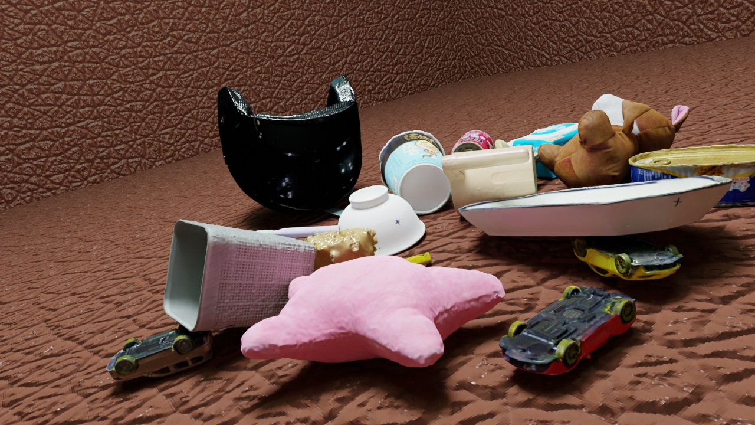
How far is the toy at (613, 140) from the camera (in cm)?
71.3
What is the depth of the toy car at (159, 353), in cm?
48.4
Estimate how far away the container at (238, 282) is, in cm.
51.5
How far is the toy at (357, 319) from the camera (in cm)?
44.2
